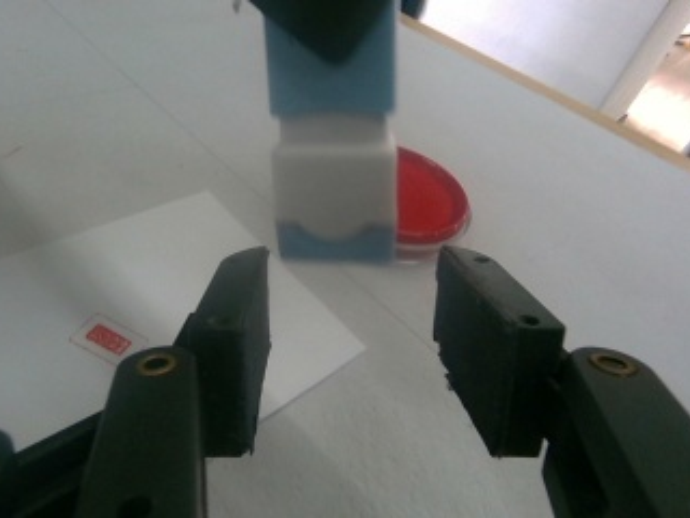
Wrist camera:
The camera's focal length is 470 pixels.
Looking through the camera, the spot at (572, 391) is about seven centimetres away.
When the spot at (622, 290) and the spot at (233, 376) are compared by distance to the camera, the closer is the spot at (233, 376).
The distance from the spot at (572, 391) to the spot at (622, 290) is twenty centimetres.
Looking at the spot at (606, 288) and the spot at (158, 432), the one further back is the spot at (606, 288).
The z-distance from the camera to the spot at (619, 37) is one hundred forty-two centimetres.
